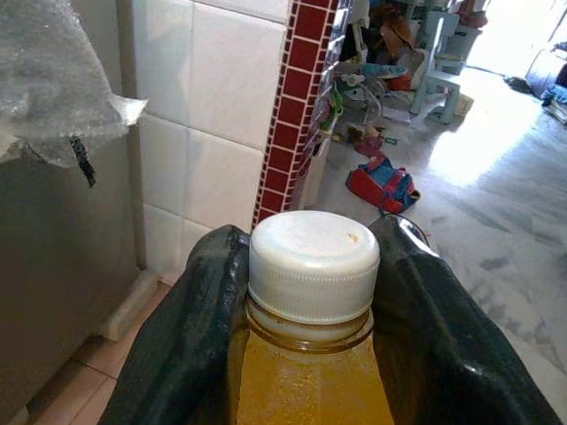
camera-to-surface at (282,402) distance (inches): 3.3
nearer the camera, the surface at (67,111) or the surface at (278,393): surface at (278,393)
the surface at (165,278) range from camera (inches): 42.4
